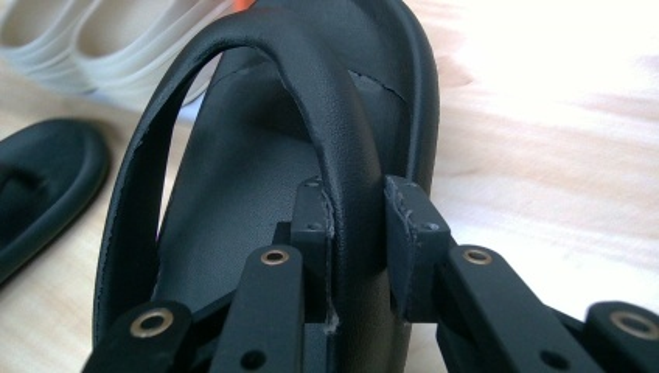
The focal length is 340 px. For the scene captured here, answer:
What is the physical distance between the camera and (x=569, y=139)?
188 mm

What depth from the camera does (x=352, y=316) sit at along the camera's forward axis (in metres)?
0.083

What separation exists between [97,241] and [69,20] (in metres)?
0.161

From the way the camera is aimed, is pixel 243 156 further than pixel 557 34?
No

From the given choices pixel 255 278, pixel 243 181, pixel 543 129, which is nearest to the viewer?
pixel 255 278

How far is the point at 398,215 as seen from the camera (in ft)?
0.259

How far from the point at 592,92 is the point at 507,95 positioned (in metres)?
0.046

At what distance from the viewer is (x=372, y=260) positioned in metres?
0.086

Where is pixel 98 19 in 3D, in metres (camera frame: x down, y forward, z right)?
(-0.119, 0.240, -0.165)

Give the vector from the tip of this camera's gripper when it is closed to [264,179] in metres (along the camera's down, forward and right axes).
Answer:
(-0.010, 0.047, -0.039)

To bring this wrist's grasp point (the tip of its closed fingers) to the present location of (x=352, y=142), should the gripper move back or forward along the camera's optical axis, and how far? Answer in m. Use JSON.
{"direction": "back", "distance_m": 0.025}

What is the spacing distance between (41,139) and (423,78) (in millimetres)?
289

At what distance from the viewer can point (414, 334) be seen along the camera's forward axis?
0.167 m

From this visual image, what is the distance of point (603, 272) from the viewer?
0.522 feet

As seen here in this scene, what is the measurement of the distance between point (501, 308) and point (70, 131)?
31.0 cm

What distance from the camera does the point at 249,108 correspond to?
17.2cm

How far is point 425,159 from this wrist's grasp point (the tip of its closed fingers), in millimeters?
35

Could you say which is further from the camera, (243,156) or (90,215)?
(90,215)

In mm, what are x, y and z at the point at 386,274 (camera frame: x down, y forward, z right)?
(24, 90, 15)

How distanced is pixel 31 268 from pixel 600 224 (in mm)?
355

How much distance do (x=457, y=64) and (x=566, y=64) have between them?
2.50 inches

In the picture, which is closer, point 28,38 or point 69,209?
point 69,209

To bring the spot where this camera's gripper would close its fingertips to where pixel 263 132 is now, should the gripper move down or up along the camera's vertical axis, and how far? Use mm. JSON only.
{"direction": "up", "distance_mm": 33}

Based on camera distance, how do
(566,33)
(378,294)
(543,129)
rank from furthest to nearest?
(566,33)
(543,129)
(378,294)

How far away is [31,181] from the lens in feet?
0.808

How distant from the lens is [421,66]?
140 millimetres

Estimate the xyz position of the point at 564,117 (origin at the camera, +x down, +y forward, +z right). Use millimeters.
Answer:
(-40, 194, 137)
